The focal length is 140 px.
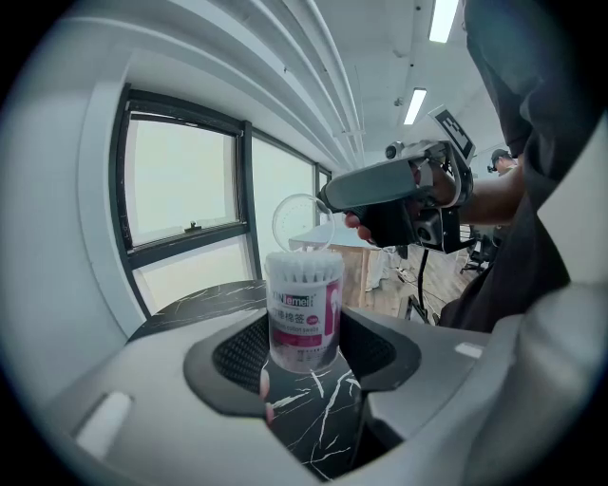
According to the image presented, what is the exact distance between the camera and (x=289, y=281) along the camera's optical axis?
0.08 meters

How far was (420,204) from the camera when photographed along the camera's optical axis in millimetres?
131

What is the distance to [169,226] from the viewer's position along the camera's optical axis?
67.8cm

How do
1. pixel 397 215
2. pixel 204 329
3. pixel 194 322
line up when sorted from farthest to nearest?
pixel 194 322 > pixel 397 215 > pixel 204 329

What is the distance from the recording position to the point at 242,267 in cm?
123.2

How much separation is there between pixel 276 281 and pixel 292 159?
2.02m

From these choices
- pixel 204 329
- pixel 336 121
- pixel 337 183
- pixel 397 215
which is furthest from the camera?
pixel 336 121

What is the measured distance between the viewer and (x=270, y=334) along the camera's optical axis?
95 mm

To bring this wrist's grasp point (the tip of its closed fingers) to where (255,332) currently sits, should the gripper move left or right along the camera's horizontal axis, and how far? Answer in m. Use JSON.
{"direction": "left", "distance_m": 0.040}

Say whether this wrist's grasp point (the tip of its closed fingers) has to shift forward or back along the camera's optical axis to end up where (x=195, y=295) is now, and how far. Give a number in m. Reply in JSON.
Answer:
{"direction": "forward", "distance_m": 0.423}

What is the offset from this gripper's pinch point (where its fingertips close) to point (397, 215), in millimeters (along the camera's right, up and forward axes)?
(100, 81, 35)

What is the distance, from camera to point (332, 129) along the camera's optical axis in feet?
4.98

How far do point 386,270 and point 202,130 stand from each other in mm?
2720

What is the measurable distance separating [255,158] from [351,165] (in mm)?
3156

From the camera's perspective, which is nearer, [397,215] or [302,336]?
[302,336]

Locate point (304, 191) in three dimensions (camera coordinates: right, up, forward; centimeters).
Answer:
(2.5, 77.4, 218.6)

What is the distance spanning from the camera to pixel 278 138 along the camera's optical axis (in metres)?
1.36

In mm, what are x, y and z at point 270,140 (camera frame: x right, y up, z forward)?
(-337, 1038, 1282)

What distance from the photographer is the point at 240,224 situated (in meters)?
1.11

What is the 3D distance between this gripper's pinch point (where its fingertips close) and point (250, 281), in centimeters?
64.5

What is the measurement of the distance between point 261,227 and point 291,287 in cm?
138.4

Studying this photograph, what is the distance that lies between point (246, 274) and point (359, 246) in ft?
3.40

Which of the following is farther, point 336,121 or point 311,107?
point 336,121

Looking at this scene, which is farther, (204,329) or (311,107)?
(311,107)

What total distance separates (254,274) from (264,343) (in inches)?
51.35

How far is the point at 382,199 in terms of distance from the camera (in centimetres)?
10.1

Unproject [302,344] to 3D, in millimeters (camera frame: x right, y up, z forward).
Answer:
(0, -69, 82)
